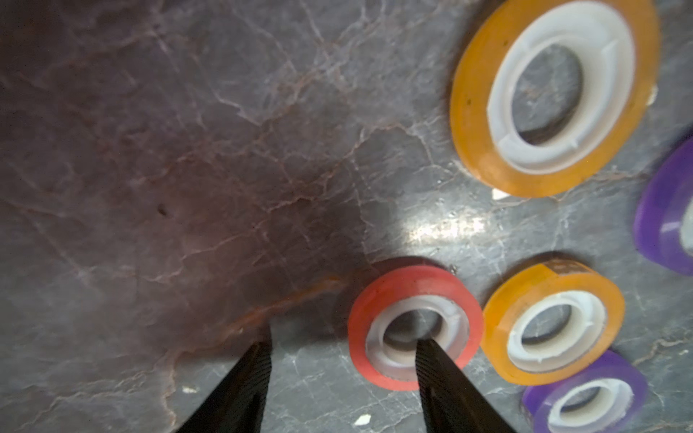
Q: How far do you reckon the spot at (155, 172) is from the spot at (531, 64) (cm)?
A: My estimate is 11.6 cm.
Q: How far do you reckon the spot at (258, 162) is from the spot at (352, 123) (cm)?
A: My estimate is 3.0 cm.
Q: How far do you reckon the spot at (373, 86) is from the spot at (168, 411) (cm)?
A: My estimate is 15.0 cm.
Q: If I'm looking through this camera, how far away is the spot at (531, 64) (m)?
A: Depth: 0.071 m.
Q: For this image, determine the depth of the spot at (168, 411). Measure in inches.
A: Depth: 4.2 in.
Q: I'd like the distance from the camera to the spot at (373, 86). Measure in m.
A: That's 0.069 m.
